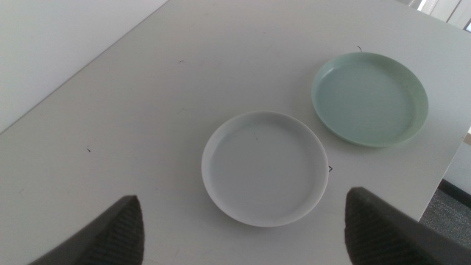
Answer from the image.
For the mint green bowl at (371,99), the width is 188 millimetres.
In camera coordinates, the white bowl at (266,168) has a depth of 515 millimetres.
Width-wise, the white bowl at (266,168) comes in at 188 millimetres.
